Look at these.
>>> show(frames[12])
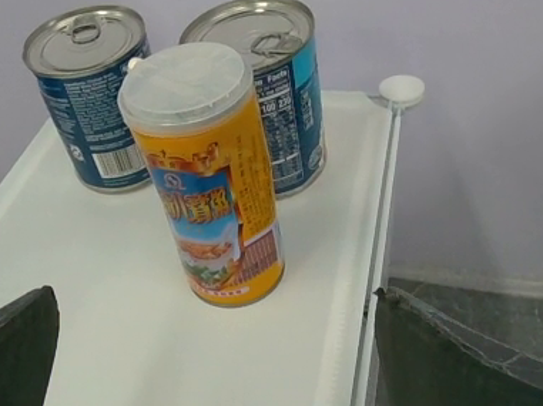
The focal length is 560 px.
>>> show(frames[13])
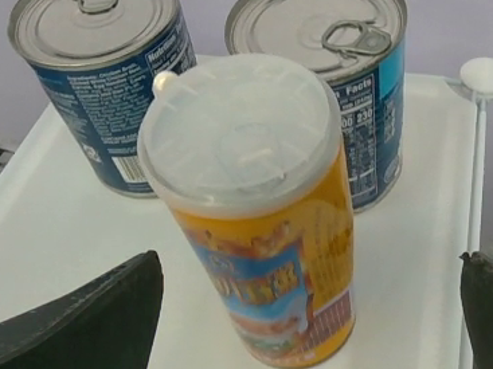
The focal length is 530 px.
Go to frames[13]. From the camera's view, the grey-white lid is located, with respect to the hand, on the right.
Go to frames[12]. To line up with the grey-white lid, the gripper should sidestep left.
